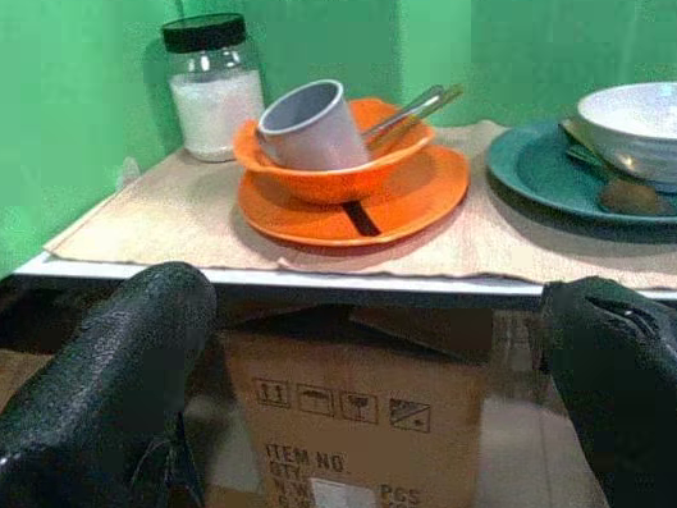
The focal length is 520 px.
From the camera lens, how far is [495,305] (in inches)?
14.15

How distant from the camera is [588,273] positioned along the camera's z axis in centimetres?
36.4

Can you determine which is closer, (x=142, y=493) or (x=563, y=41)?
(x=142, y=493)

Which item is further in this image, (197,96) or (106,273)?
(197,96)

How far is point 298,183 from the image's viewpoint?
0.435 meters

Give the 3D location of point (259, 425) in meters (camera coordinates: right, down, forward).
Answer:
(-0.111, 0.240, 0.725)

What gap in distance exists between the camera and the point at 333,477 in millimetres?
743

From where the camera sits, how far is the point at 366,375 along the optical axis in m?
0.616

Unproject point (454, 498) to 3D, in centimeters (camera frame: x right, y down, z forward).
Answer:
(15.6, 32.8, 69.6)

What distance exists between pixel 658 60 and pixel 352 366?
47.5 cm

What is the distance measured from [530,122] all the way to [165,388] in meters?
0.612

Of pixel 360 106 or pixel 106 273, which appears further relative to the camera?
pixel 360 106

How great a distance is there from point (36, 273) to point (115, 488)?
1.449 ft

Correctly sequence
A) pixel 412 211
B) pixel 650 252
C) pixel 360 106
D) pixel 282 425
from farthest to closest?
pixel 282 425 > pixel 360 106 > pixel 412 211 > pixel 650 252

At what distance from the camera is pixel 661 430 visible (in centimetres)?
6.8

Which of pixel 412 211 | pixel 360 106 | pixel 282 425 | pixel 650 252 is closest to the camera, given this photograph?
pixel 650 252

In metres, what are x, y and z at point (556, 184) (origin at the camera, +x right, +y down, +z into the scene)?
(0.197, -0.062, 0.468)

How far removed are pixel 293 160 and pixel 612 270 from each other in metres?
0.258

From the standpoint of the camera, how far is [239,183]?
0.520 meters

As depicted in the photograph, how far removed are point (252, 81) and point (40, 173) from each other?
255 mm

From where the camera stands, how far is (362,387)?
2.059ft

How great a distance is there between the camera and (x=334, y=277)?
1.277 feet

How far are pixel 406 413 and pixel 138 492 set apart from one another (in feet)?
1.949
